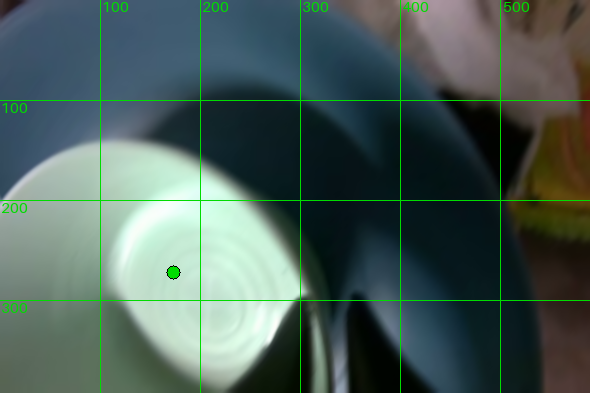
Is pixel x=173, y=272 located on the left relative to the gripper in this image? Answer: yes
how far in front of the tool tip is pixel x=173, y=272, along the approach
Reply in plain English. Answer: Looks like 4.3 centimetres.
